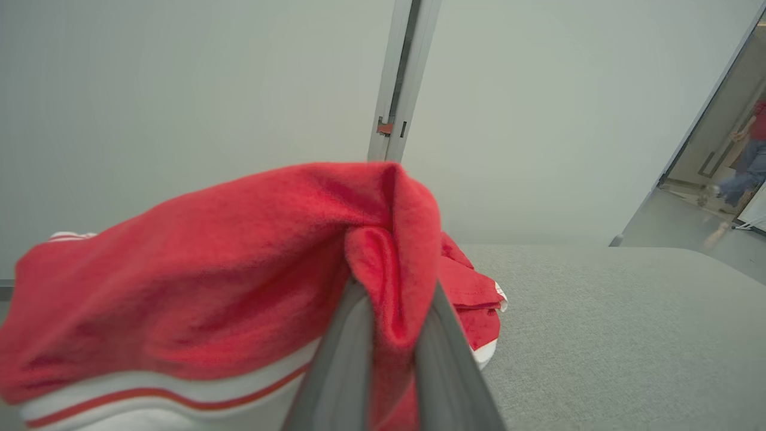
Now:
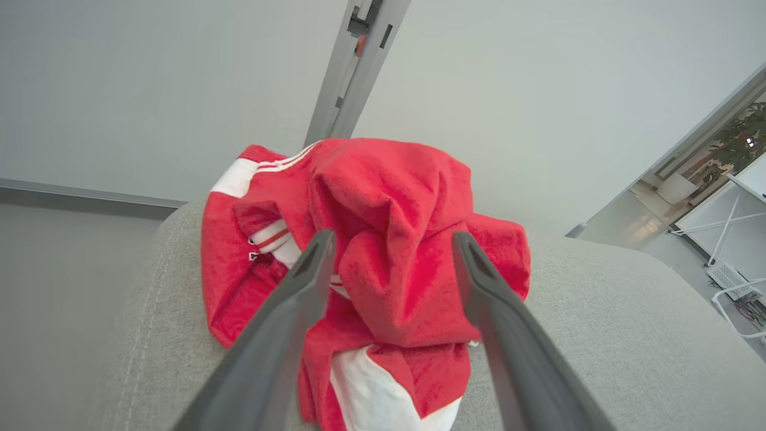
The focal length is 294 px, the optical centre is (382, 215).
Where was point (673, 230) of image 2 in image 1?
[738, 225]
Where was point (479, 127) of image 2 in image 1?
[490, 173]
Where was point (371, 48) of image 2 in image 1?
[394, 139]
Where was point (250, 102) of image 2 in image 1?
hidden
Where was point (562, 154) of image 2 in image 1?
[571, 179]
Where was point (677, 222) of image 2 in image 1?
[740, 217]
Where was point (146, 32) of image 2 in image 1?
[250, 163]
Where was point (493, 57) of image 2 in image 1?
[485, 122]
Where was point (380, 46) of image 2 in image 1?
[401, 136]
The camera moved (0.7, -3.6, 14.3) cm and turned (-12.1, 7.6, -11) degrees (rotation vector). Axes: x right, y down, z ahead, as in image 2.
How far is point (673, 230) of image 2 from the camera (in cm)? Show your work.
In image 1: (738, 225)
Lens distortion: too large to triangulate
Depth ≈ 294.0 cm
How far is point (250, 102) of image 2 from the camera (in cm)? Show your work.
In image 1: hidden, so can't triangulate
Depth ≈ 46.7 cm
